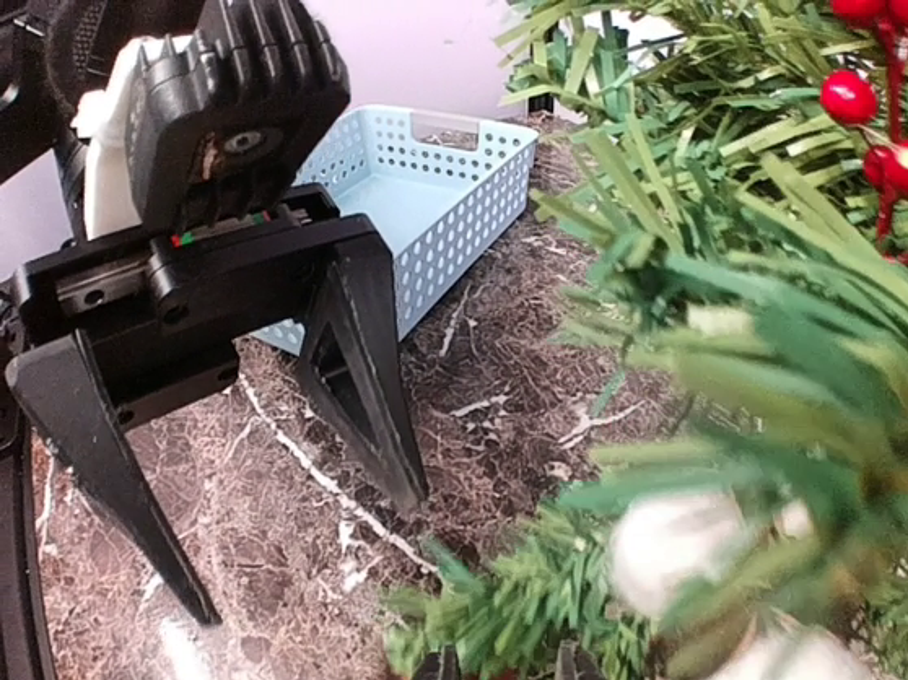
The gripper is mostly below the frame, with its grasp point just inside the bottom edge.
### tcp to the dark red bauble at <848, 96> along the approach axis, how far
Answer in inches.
0.5 in

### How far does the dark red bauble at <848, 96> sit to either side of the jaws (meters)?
0.049 m to the right

